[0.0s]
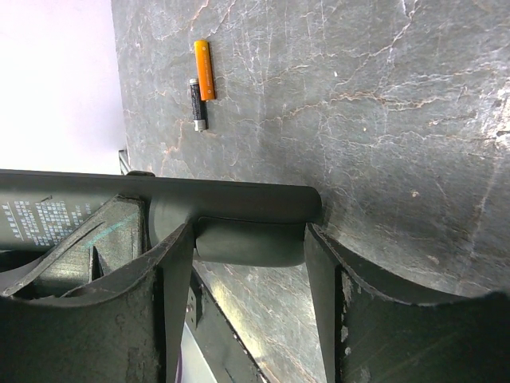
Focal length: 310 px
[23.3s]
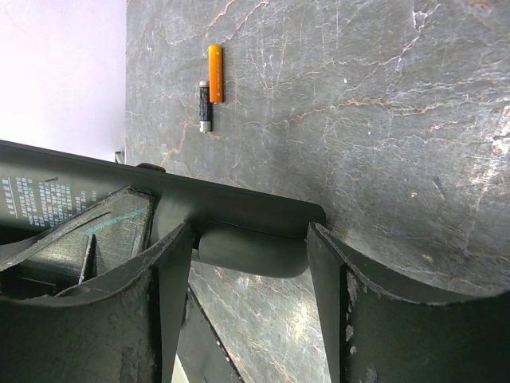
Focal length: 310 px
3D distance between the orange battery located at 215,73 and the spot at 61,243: 16.0 cm
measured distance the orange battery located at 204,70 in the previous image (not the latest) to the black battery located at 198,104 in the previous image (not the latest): 3.1 cm
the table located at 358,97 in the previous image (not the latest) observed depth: 13.2 cm
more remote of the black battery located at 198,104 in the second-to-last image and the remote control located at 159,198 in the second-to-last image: the black battery
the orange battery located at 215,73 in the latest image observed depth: 24.1 cm
